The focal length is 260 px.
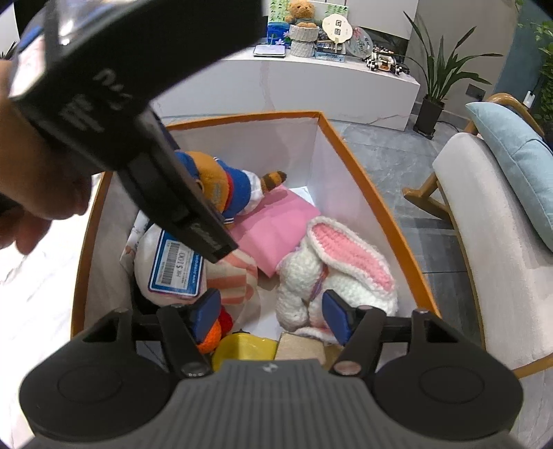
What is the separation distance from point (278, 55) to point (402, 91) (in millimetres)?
630

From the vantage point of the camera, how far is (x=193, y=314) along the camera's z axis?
0.095m

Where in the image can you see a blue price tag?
(176, 268)

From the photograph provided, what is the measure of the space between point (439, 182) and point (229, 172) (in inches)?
24.95

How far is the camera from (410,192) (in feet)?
2.474

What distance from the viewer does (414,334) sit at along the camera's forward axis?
0.070m

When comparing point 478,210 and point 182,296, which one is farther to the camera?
point 478,210

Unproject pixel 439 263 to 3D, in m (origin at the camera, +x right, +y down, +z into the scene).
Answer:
(0.569, 0.102, 0.754)

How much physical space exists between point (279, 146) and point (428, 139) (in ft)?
4.457

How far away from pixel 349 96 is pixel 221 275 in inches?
47.47

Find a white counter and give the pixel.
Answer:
(311, 83)

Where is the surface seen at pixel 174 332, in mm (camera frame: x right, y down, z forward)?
(-31, 31, 74)

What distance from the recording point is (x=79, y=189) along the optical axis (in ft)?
0.301

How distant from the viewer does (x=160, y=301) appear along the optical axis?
6.87 inches

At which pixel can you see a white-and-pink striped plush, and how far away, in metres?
(232, 280), 0.205 metres

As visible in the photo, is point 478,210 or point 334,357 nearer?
point 334,357

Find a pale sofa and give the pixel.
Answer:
[501, 249]

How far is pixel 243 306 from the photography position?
232mm

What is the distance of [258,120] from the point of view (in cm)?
24.2

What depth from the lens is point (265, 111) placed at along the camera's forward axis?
1187 mm

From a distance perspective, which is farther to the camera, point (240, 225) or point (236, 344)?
point (240, 225)
